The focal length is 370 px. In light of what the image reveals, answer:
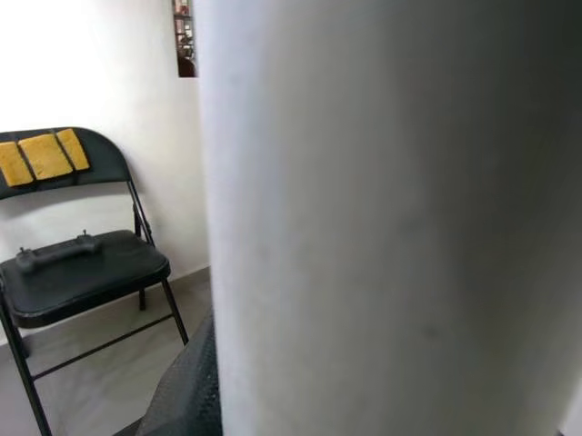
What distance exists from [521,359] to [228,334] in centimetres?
4.8

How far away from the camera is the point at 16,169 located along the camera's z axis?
0.958m

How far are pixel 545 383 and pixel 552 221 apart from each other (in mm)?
32

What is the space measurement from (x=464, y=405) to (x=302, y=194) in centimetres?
4.5

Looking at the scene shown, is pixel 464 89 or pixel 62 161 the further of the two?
pixel 62 161

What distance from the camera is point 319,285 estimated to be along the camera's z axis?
54mm

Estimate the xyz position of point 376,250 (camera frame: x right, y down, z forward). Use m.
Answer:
(0.012, 0.005, 0.051)

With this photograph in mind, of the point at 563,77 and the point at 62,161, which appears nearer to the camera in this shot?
the point at 563,77

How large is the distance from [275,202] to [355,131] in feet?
0.048

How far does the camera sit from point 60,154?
1.011 meters

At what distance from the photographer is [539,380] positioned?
0.208 feet

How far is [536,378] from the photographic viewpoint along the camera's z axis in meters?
0.063

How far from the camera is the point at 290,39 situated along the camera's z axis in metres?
0.039

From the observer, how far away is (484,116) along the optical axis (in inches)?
1.83

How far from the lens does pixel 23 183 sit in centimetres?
96.9

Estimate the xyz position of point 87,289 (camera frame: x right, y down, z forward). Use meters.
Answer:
(-0.511, 0.184, 0.918)

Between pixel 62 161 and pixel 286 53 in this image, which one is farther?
pixel 62 161

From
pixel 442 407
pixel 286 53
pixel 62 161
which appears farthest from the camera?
pixel 62 161

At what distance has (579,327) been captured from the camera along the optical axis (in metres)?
0.061

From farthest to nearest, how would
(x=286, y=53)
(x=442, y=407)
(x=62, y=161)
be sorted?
(x=62, y=161)
(x=442, y=407)
(x=286, y=53)

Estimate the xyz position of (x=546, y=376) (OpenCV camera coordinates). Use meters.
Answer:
(0.044, 0.028, 0.063)
